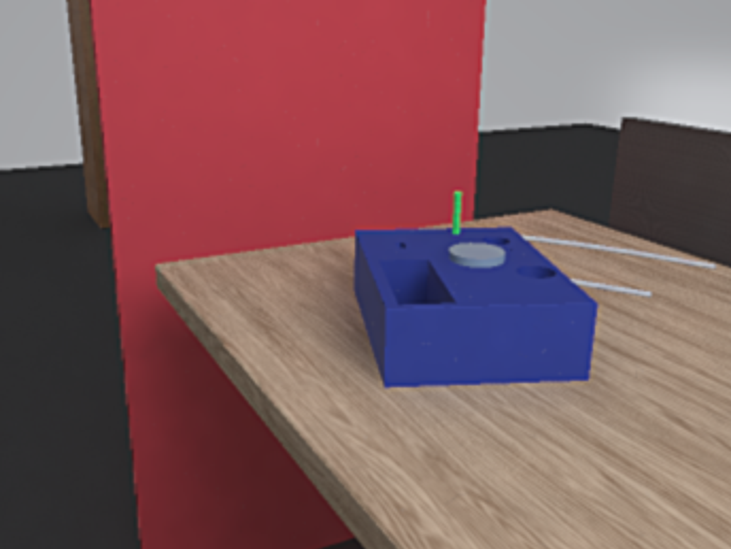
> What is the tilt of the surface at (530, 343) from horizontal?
90°
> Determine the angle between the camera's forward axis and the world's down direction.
71°
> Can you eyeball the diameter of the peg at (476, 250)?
4.9 cm
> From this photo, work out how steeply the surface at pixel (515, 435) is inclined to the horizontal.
0°
